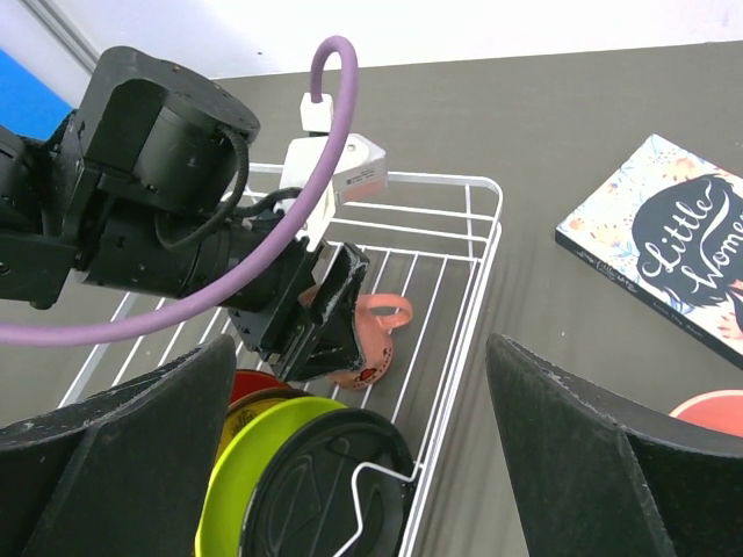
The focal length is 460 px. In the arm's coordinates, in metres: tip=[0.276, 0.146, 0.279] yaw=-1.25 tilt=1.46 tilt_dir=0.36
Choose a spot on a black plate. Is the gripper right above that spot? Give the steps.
Black plate: pixel (300, 513)
Going straight down, the gripper lands at: (461, 483)
Offset right in the picture: about -0.089 m
Offset up in the picture: about -0.030 m
Picture right, in the arm's axes = (cos(yaw), sin(yaw)) = (cos(-1.25), sin(-1.25)) = (0.315, -0.949)
Picture up, in the arm's axes = (-sin(yaw), cos(yaw)) = (0.949, 0.315)
Move = offset right * picture right + offset up * picture up = -0.089 * (0.315, -0.949) + (-0.030) * (0.949, 0.315) = (-0.057, 0.075) m
New position = tip + move = (0.276, 0.146) + (-0.057, 0.075) = (0.219, 0.221) m
Length of the move = sqrt((-0.057)^2 + 0.075^2) = 0.094 m
Lined up (within 0.02 m)? 0.094 >= 0.02, so no
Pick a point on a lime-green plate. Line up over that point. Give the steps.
Lime-green plate: pixel (238, 469)
Going straight down, the gripper lands at: (461, 483)
Offset right in the picture: about -0.124 m
Offset up in the picture: about -0.006 m (measured in the arm's xy plane; from this camera angle, the point appears above the landing spot)
Picture right, in the arm's axes = (cos(yaw), sin(yaw)) = (cos(-1.25), sin(-1.25)) = (0.315, -0.949)
Picture up, in the arm's axes = (-sin(yaw), cos(yaw)) = (0.949, 0.315)
Move = offset right * picture right + offset up * picture up = -0.124 * (0.315, -0.949) + (-0.006) * (0.949, 0.315) = (-0.045, 0.116) m
New position = tip + move = (0.276, 0.146) + (-0.045, 0.116) = (0.231, 0.262) m
Length of the move = sqrt((-0.045)^2 + 0.116^2) = 0.124 m
Lined up before moving (within 0.02 m)? 0.124 >= 0.02, so no
